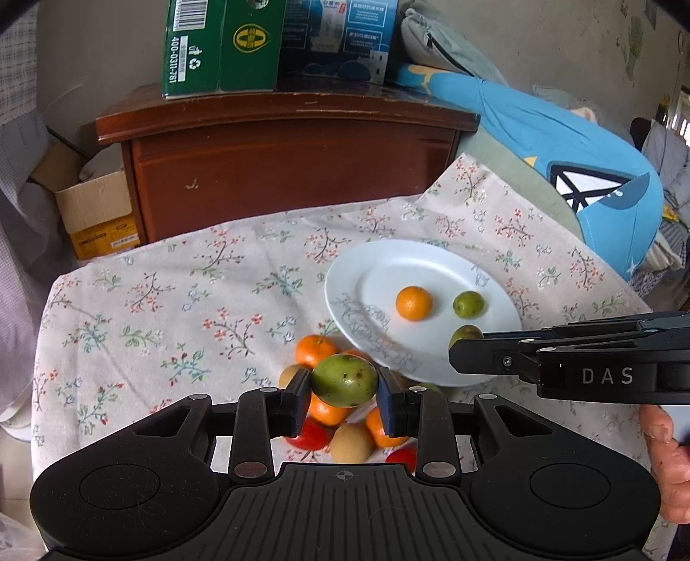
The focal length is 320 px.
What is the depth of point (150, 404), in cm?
20.3
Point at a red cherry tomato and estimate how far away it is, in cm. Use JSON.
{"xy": [315, 437], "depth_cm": 19.7}
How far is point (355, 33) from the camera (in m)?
0.422
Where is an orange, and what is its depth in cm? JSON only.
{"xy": [413, 302], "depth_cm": 28.5}
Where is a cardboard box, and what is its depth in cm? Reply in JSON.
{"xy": [329, 38], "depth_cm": 43.0}
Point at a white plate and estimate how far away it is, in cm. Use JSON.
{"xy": [365, 279], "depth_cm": 33.1}
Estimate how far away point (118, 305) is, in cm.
26.3
